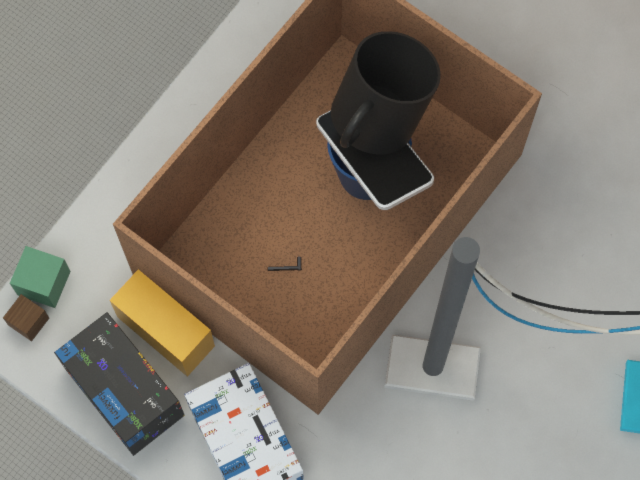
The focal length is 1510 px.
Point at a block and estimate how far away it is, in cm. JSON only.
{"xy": [162, 322], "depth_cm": 159.4}
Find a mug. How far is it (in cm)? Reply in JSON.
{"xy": [391, 77], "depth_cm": 161.2}
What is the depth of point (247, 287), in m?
1.67
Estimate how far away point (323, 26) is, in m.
1.69
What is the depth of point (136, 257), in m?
1.58
